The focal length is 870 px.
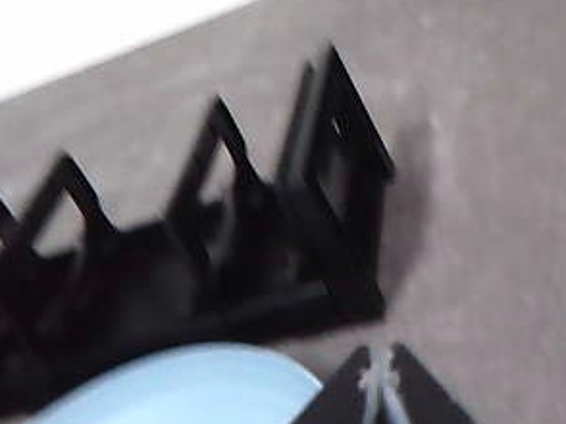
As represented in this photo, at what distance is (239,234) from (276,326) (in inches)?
2.79

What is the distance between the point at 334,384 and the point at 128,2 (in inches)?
30.92

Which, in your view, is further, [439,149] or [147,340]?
[439,149]

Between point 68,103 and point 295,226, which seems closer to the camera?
point 295,226

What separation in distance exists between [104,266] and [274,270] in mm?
117

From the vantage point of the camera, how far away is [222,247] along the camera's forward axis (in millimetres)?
428

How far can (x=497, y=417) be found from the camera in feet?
0.996

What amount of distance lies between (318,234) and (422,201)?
0.095 metres

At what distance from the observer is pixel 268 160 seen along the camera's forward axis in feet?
1.795

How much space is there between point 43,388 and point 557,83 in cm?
30.5

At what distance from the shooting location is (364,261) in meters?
0.382

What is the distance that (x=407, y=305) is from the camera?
1.228 feet

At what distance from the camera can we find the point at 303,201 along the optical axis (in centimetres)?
34.5

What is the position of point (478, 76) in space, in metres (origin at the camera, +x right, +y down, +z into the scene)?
(0.116, -0.081, 0.506)

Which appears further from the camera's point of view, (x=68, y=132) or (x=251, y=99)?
(x=68, y=132)

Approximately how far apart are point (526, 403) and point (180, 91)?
475 mm

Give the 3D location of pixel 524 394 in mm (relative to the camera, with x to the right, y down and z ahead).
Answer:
(87, 66, 306)

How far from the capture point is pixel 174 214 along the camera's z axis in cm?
37.8

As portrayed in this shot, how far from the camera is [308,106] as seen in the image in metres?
0.389

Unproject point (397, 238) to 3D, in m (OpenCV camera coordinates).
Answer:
(0.055, 0.013, 0.416)

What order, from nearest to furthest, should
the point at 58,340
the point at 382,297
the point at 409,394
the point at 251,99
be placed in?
the point at 409,394 < the point at 382,297 < the point at 58,340 < the point at 251,99

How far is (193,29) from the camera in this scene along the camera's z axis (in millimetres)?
827

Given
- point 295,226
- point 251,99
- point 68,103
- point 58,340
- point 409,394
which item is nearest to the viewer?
point 409,394
